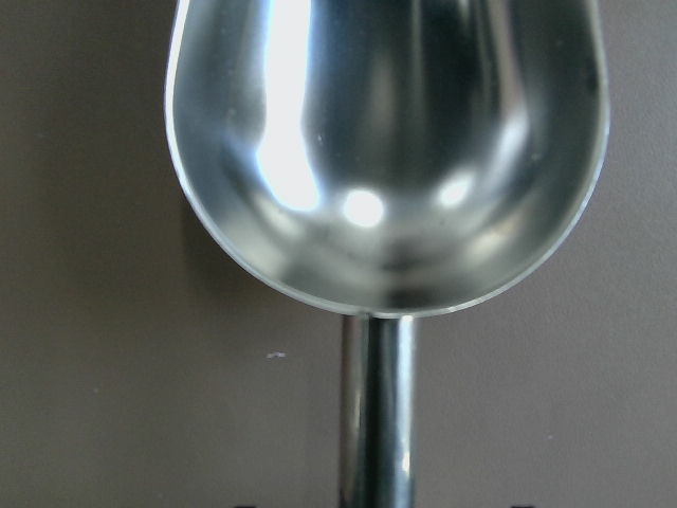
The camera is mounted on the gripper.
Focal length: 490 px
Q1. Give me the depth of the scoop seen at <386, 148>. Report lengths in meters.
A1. About 0.139 m

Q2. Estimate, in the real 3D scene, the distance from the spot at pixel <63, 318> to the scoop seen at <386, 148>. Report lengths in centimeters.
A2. About 11.3 cm

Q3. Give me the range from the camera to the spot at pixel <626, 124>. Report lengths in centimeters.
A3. About 15.0 cm

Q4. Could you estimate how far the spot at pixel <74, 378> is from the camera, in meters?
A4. About 0.157 m

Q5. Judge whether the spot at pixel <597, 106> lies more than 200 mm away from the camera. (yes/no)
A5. No

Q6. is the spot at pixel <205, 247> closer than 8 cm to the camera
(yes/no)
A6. No

